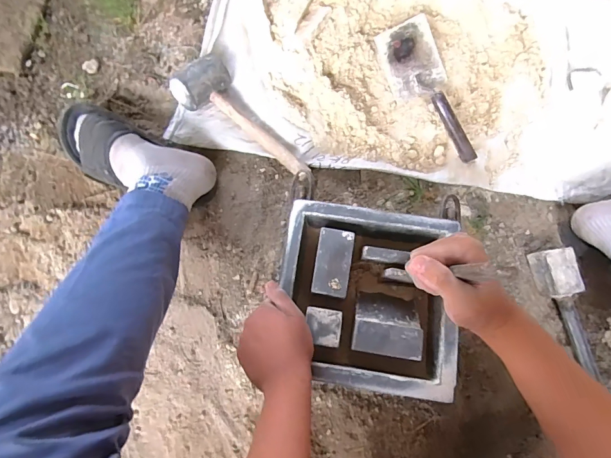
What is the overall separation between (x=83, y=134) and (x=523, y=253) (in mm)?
782

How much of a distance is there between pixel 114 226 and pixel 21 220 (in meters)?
0.295

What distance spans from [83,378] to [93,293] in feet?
0.304

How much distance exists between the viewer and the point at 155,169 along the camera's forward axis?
1.871 ft

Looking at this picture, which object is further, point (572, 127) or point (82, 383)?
point (572, 127)

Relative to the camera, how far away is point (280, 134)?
68.9cm

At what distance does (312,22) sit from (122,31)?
0.391 m

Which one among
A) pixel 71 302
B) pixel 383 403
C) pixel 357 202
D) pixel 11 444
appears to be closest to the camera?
pixel 11 444

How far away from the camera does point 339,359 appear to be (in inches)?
22.15

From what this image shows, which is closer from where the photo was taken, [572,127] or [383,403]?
[383,403]

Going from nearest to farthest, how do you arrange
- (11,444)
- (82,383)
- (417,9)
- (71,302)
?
(11,444) → (82,383) → (71,302) → (417,9)

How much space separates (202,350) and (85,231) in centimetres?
29.6

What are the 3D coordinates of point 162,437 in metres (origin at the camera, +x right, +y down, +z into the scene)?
(-0.226, 0.330, 0.596)

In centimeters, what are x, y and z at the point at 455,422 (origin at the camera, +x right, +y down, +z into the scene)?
(22.9, 29.5, 57.5)

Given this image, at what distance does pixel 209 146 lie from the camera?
70.0 centimetres

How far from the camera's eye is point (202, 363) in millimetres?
623

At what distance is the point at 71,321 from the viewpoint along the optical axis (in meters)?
0.394

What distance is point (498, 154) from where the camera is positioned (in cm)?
69.0

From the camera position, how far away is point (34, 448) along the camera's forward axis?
1.018 feet

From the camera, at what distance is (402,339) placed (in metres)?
0.498

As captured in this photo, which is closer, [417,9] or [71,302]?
[71,302]

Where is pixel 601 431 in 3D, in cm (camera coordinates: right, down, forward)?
(24.9, 17.1, 31.8)

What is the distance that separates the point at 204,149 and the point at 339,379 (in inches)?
18.33
